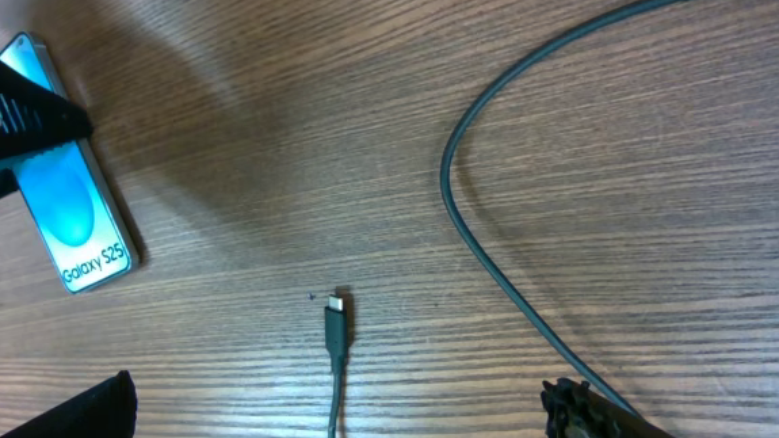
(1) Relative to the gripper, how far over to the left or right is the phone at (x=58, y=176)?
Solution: left: 6.6 inches
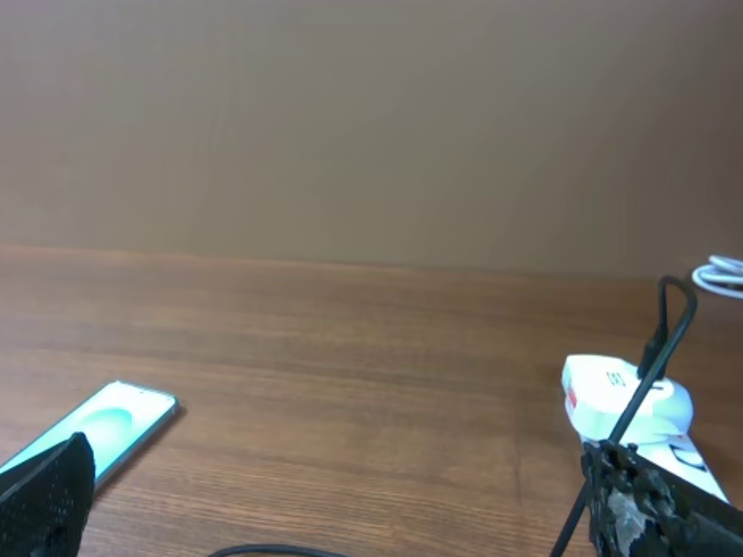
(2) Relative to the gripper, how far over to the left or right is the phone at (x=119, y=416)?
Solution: left: 6.5 inches
